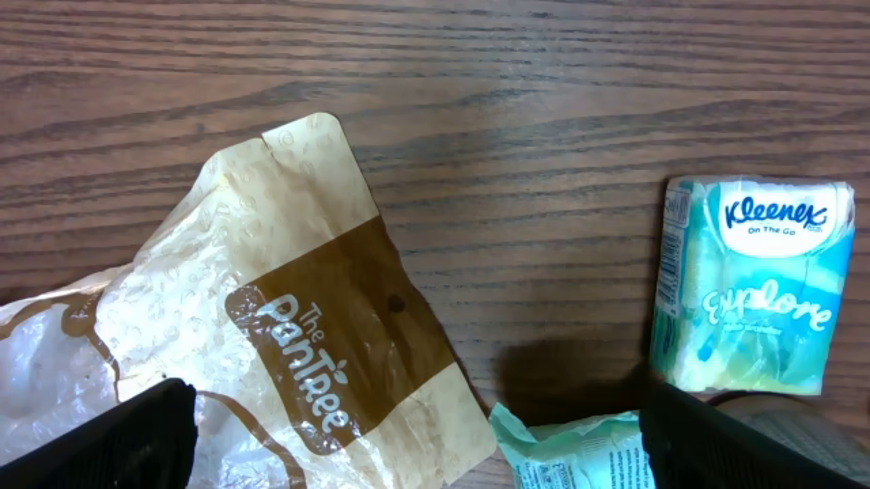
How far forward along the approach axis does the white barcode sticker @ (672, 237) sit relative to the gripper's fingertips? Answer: Around 0.072 m forward.
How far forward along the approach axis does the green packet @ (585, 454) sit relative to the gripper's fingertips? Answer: Around 0.039 m forward.
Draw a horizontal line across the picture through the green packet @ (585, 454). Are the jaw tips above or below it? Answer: The jaw tips appear above the green packet @ (585, 454) in the picture.
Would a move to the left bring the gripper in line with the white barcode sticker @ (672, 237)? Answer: No.
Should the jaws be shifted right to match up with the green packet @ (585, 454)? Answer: Yes.
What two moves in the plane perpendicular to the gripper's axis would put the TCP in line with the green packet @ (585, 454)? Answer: Go 0.055 m right and 0.062 m down.
